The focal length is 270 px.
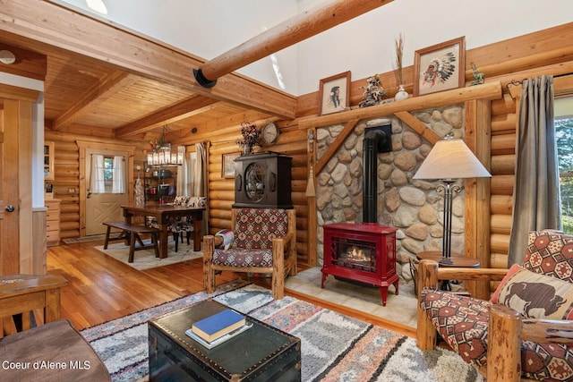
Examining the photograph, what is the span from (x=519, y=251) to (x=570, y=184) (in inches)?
31.8

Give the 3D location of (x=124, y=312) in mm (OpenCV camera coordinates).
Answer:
(-1469, 1107, 2459)

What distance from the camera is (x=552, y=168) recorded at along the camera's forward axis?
229 centimetres

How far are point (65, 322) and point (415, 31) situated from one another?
405 centimetres

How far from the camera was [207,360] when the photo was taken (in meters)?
1.17

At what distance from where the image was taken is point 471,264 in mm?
2168

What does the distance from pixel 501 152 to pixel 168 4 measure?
11.9 ft

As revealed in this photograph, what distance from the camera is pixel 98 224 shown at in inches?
252

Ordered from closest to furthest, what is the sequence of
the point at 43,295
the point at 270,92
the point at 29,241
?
the point at 43,295 → the point at 29,241 → the point at 270,92

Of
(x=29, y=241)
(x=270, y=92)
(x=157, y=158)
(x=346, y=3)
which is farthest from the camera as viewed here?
(x=157, y=158)

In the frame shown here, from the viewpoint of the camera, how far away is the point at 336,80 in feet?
12.5

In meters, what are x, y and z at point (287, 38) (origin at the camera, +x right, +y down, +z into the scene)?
(0.01, -1.29, 2.27)

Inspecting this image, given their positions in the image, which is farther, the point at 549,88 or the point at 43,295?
the point at 549,88

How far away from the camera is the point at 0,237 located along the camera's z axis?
2.60 m

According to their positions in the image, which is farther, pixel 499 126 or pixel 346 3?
pixel 499 126

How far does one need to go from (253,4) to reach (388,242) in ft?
10.7

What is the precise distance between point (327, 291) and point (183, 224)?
302cm

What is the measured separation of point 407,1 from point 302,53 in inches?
61.6

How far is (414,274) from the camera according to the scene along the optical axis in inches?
110

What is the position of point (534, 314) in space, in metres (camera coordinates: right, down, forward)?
(1.22, 0.61, 1.33)

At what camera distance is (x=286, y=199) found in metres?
3.94

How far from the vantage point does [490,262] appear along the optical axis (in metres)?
2.71

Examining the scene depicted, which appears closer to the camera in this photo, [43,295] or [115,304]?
[43,295]
